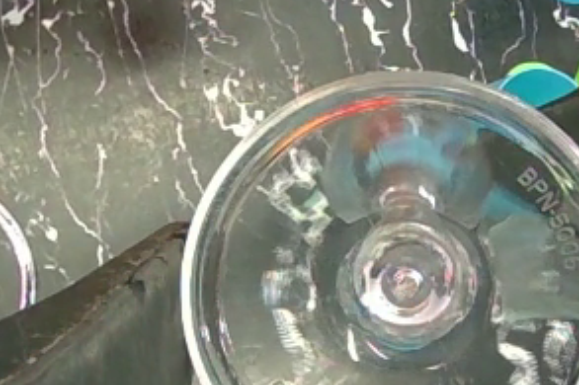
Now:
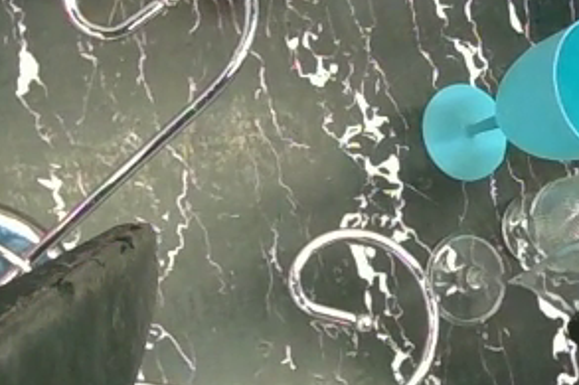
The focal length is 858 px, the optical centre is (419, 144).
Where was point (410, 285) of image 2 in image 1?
hidden
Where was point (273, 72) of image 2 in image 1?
[192, 127]
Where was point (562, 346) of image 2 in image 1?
out of view
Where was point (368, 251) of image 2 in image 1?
hidden
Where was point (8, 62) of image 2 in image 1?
out of view
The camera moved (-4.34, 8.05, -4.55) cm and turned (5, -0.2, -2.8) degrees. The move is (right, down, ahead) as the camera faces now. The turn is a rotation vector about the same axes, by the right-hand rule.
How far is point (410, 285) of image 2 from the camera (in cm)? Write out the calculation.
Same point in image 1: hidden, so can't triangulate
Estimated depth ≈ 61.8 cm
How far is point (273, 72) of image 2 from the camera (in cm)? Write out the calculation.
Same point in image 1: (192, 127)
Lens distortion: small
Corrected for the turn = (192, 127) rotated by (-5, 0.2, 2.8) degrees = (194, 191)
Disparity in y = 191 − 72 = 119 px
Pixels from centre = 191 − 144 = 47 px
Depth = (focal length × move down − pixels from centre × move ahead) ÷ disparity = (858 × 8.05 − 47 × (-4.55)) ÷ 119 = (6906.9 − (-213.85)) ÷ 119 = 7120.75 ÷ 119 = 59.8 cm
